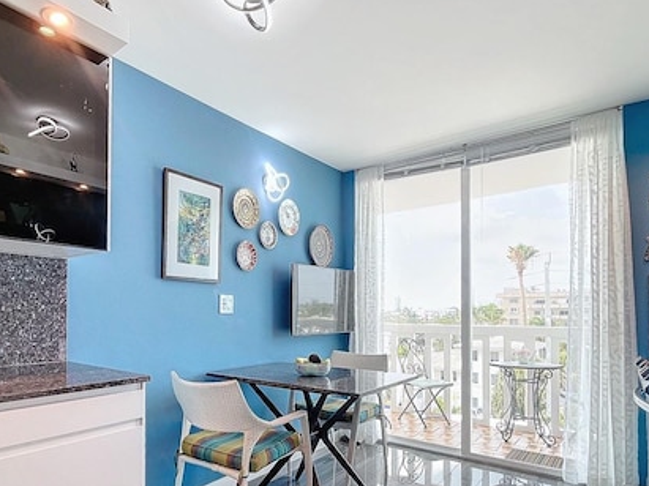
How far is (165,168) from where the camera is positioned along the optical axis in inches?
95.5

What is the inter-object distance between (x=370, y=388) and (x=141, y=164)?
1.74 meters

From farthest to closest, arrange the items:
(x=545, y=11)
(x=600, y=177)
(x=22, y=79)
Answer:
1. (x=600, y=177)
2. (x=545, y=11)
3. (x=22, y=79)

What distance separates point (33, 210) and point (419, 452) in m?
3.42

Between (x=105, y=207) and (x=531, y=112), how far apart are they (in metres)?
2.81

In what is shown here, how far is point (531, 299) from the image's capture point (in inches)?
138

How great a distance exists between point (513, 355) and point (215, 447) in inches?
111

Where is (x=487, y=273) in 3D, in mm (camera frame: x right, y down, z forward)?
(1275, 279, 3645)

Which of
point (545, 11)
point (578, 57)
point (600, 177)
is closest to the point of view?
point (545, 11)

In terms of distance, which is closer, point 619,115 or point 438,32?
point 438,32

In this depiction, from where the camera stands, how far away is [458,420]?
12.5 ft

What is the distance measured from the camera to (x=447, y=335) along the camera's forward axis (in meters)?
3.98

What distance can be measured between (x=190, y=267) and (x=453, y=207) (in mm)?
2356

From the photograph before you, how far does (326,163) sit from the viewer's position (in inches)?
159

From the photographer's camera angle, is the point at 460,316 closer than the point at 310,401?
No

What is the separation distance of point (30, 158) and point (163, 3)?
916mm

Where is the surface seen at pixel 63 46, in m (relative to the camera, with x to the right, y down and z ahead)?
(-1.00, -0.74, 1.59)

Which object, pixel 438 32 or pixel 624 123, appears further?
pixel 624 123

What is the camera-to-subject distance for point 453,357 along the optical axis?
3.93m

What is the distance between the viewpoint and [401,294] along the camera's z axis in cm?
397

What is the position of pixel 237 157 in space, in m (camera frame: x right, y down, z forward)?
(-0.63, -0.59, 3.01)

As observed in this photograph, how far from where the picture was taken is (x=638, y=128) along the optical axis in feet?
10.3

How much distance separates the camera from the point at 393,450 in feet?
11.8
